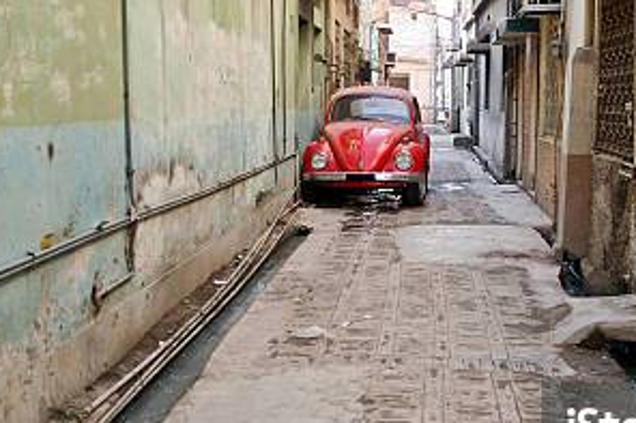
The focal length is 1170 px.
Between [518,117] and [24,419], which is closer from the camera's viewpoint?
[24,419]

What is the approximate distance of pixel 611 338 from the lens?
7.46 metres

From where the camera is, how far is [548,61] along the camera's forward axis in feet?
53.5

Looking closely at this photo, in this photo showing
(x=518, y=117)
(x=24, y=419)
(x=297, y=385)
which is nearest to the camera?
(x=24, y=419)

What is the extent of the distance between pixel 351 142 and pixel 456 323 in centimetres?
853

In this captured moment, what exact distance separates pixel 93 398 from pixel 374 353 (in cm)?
192

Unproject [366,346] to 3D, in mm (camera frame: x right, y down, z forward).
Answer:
(311, 872, 7513)

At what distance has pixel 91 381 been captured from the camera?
643 centimetres

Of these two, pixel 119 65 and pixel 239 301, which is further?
pixel 239 301

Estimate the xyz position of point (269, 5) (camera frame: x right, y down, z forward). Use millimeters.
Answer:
(-569, -2486, 14514)

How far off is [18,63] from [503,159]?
18.5m

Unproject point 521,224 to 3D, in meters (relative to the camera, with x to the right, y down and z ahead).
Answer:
(2.56, 0.16, 14.63)

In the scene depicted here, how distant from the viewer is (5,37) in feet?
17.0

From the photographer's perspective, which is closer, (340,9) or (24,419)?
(24,419)

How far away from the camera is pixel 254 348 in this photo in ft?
24.7

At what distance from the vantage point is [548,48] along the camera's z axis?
16.1m

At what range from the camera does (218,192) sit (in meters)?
10.5

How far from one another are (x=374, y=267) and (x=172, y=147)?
287 cm

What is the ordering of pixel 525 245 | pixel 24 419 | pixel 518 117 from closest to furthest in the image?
pixel 24 419 → pixel 525 245 → pixel 518 117

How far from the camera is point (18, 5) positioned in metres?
5.38

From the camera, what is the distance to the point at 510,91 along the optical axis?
23.3m

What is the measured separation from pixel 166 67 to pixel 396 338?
256 cm

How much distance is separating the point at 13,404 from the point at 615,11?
7.23 meters
